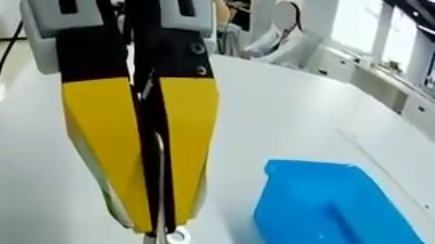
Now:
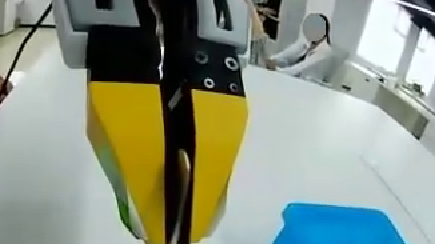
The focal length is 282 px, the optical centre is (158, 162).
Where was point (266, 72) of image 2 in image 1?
[239, 61]
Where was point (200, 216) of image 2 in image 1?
moved
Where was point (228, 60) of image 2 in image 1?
moved
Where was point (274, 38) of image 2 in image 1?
[247, 29]
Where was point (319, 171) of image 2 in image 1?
[298, 143]
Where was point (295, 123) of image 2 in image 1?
[272, 104]
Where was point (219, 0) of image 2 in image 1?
moved
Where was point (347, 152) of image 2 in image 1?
[324, 126]
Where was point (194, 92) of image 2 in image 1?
moved
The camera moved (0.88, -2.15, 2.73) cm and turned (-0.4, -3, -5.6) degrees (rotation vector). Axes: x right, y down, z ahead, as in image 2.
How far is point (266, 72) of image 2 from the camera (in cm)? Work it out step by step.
Match in image 1: (239, 61)
Lens distortion: too large to triangulate
Depth by eye ≈ 74.4 cm
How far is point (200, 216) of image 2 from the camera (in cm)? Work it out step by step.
Match in image 1: it moved, so can't triangulate
Depth by eye ≈ 7.9 cm
